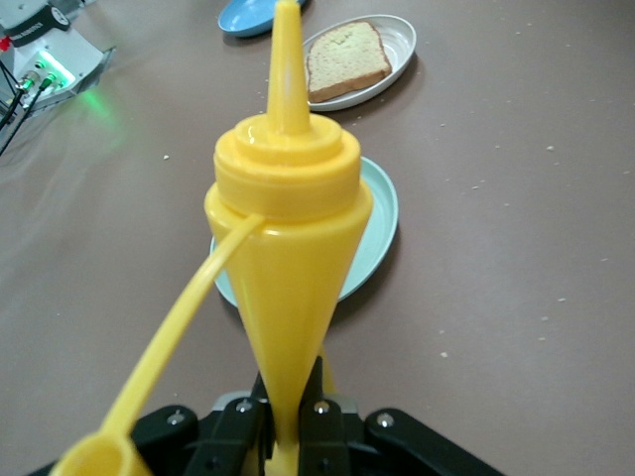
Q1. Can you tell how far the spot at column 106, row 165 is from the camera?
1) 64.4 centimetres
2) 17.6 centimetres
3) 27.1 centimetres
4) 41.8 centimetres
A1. 1) 64.4 centimetres

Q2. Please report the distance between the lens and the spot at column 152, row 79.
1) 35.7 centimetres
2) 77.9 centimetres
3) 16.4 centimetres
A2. 2) 77.9 centimetres

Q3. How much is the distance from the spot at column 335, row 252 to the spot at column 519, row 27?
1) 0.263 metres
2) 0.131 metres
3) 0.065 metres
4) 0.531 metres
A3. 4) 0.531 metres

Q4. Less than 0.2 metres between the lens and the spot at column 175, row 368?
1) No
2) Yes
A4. 1) No

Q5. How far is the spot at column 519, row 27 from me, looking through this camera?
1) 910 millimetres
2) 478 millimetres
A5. 2) 478 millimetres

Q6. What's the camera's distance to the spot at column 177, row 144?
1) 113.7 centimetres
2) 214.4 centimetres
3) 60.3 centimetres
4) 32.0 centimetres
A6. 3) 60.3 centimetres

